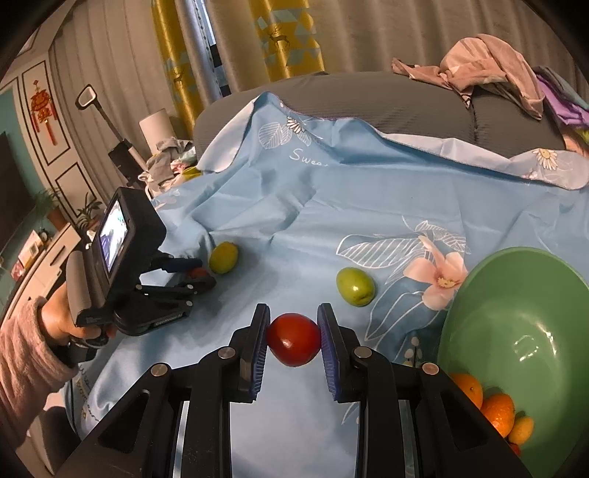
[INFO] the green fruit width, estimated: 0.044m
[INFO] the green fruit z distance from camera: 0.207m
